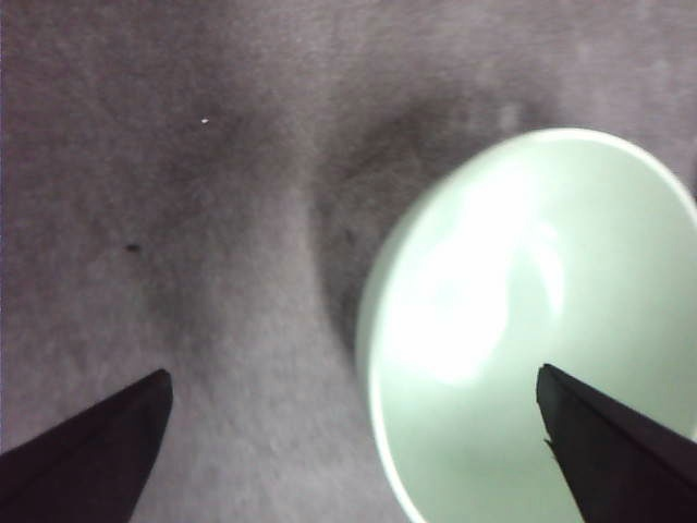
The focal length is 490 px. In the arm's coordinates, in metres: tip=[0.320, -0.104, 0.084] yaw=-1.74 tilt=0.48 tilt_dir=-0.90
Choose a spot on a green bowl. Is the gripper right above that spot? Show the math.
Green bowl: at (550, 253)
Where the gripper would land: (304, 342)
Error right in the picture: about 0.106 m
Error up in the picture: about 0.032 m
Picture right, in the arm's axes = (cos(yaw), sin(yaw)) = (cos(-1.74), sin(-1.74)) = (-0.168, -0.986)
Picture up, in the arm's axes = (-sin(yaw), cos(yaw)) = (0.986, -0.168)
Move = error right * picture right + error up * picture up = 0.106 * (-0.168, -0.986) + 0.032 * (0.986, -0.168) = (0.014, -0.110) m
Target = tip + move = (0.320, -0.104) + (0.014, -0.110) = (0.334, -0.214) m
Length of the move = sqrt(0.014^2 + (-0.110)^2) = 0.111 m
Lined up (within 0.02 m)? 0.111 >= 0.02, so no
